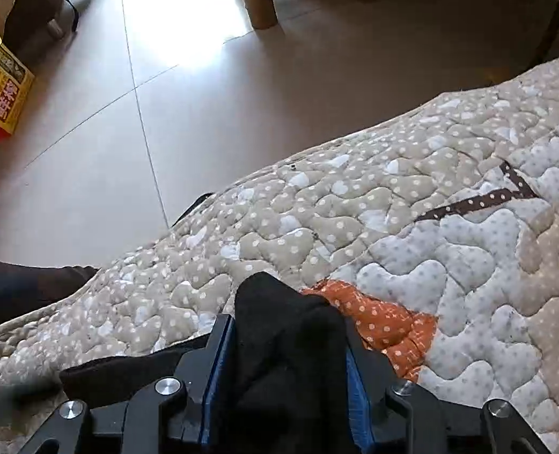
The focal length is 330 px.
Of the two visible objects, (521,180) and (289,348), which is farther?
(521,180)

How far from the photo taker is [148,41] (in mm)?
693

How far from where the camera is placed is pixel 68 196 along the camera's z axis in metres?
0.594

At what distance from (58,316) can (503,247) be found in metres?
0.274

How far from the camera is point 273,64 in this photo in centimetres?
58.8

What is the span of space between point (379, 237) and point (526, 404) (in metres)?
0.098

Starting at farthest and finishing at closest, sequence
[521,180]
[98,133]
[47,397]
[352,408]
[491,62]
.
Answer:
[98,133], [491,62], [47,397], [521,180], [352,408]

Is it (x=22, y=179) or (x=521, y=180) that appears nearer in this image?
(x=521, y=180)

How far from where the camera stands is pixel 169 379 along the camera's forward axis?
0.075 meters

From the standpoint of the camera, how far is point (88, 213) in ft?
1.875

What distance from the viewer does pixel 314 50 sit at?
582 mm

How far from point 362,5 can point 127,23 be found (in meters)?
0.646

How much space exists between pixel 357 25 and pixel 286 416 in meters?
0.711

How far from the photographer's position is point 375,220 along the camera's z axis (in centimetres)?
13.9

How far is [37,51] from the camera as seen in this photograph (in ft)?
2.738

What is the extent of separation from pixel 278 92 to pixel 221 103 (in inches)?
4.27

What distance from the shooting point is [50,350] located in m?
0.163

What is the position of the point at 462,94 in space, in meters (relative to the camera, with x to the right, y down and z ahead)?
(0.122, -0.090, 0.183)

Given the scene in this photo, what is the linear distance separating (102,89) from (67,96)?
13.6cm

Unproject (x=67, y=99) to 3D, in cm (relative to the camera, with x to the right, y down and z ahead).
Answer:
(-55.9, -34.1, 69.4)

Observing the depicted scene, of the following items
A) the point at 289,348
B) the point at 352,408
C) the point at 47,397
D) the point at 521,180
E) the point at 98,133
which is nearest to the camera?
the point at 352,408

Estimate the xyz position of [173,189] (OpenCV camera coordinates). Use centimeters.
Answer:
(-18.4, -6.5, 54.6)

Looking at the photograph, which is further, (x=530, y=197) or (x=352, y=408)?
(x=530, y=197)
